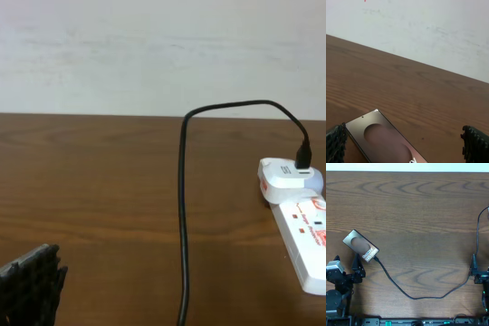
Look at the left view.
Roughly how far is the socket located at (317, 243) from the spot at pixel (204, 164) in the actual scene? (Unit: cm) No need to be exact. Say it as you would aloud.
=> Twenty-one centimetres.
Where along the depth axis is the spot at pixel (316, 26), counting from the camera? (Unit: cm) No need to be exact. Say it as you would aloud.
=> Fifty-one centimetres.
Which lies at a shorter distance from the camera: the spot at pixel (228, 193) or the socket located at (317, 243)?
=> The socket located at (317, 243).
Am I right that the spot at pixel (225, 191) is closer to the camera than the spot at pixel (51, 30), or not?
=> Yes.
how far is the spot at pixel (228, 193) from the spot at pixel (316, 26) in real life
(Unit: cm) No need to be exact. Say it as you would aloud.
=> Thirty-seven centimetres.
